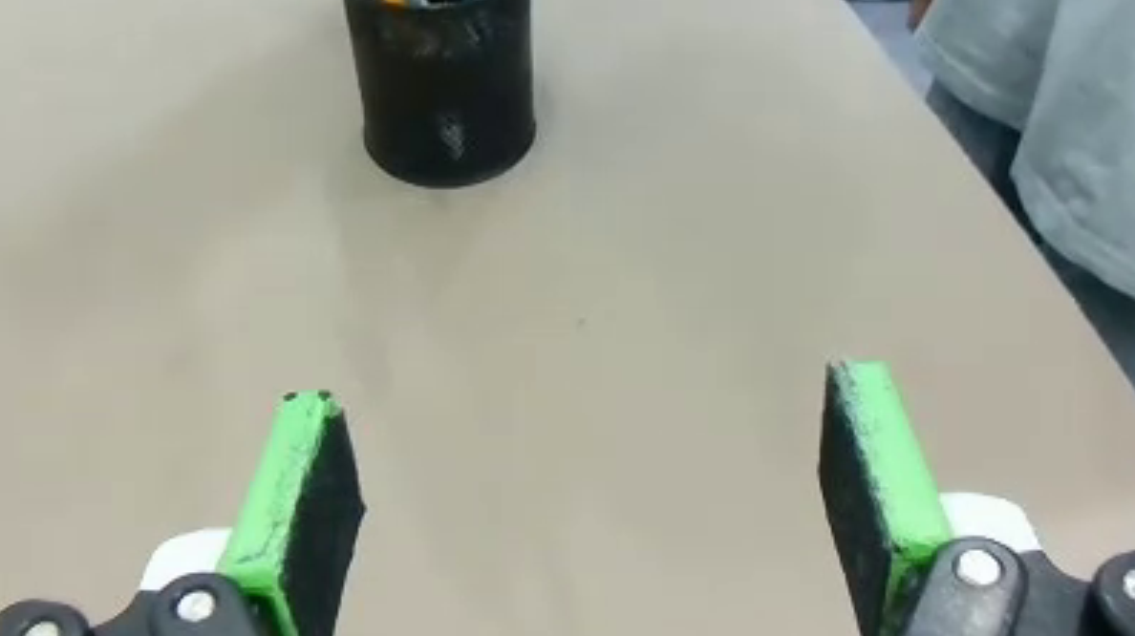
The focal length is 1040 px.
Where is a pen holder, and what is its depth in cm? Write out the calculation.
Position in the image: (445, 67)
Opposite edges: (355, 46), (529, 43)
Span in pixels = sqrt((529 - 355)^2 + (46 - 43)^2) = 174 px
Real span: about 7.1 cm
Distance = focal length * real span / span in pixels = 1040 * 7.1 / 174 = 42.4 cm
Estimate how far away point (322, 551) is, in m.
0.117
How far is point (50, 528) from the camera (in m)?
0.331
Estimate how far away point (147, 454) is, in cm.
35.4
